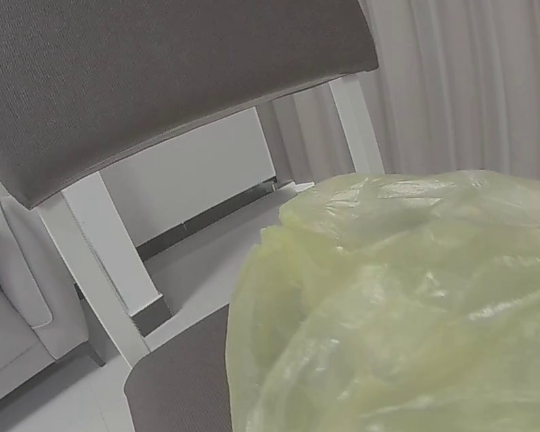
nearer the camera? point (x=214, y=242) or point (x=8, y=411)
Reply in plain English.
Of point (x=214, y=242) and point (x=8, y=411), the camera is closer to point (x=8, y=411).
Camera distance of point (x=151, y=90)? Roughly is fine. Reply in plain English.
From where the picture was taken, point (x=151, y=90) is about 279 mm away.
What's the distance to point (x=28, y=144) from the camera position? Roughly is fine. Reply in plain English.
From the viewpoint of this photo, point (x=28, y=144) is 241 mm away.
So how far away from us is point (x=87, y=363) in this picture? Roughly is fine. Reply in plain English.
Looking through the camera, point (x=87, y=363) is about 1115 mm away.
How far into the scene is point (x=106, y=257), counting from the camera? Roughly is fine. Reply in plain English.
The estimated depth of point (x=106, y=257) from the camera is 1102 mm.
